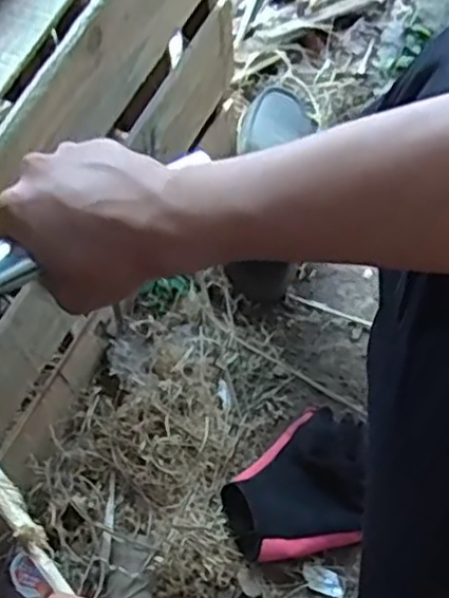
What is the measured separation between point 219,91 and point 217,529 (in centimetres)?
45.2

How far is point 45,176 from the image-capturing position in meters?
0.411

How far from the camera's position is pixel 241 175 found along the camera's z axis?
0.376 meters

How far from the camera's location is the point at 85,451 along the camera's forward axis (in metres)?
0.693

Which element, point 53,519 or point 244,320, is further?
point 244,320

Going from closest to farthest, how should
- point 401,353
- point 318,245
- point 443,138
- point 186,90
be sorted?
point 443,138 → point 318,245 → point 401,353 → point 186,90

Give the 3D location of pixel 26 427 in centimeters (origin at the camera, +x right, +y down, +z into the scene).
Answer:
(-19.2, 12.5, 67.2)

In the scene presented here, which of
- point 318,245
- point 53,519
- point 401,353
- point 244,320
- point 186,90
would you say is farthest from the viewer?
point 244,320

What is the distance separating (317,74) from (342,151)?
716mm

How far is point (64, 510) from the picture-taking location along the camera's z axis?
66.5 centimetres

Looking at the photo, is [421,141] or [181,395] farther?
[181,395]

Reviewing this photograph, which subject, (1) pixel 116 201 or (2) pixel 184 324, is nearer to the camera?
(1) pixel 116 201

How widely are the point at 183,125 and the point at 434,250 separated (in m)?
0.436

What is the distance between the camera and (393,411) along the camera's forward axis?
42.7 cm

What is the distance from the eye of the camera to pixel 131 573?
0.624 m

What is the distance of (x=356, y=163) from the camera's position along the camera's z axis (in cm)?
34.6

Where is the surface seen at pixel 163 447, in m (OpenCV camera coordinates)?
(-0.060, 0.146, 0.681)

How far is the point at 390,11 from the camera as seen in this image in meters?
1.070

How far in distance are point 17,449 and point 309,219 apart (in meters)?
0.425

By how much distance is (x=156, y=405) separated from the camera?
70.5cm

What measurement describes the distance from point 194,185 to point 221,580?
16.15 inches

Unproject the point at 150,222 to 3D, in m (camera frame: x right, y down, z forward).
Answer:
(-0.039, -0.038, 0.391)

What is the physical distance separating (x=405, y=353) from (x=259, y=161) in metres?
0.140
